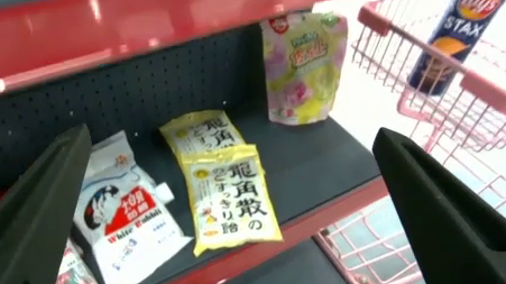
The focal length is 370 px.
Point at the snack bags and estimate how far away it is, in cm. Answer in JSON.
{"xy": [224, 195], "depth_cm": 58.9}
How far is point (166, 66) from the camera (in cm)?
64.3
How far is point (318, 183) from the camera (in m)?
0.637
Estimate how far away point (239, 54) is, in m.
0.698
